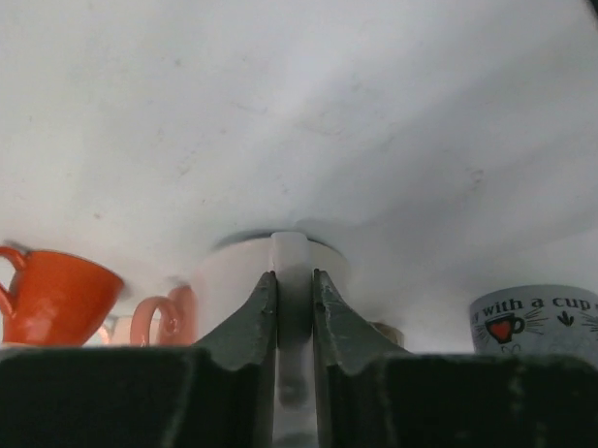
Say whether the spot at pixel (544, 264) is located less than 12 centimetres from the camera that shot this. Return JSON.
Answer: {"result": false}
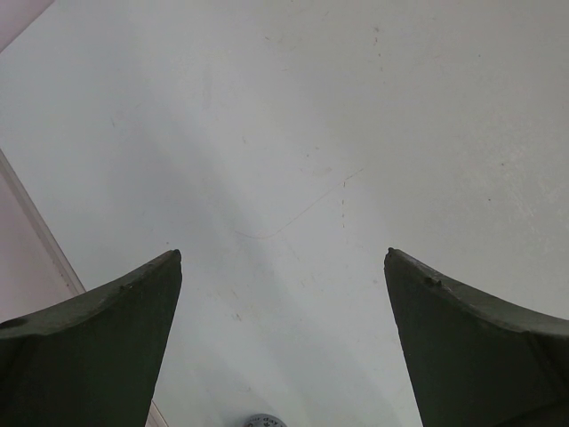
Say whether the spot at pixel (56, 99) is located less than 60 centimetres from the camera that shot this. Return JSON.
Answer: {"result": true}
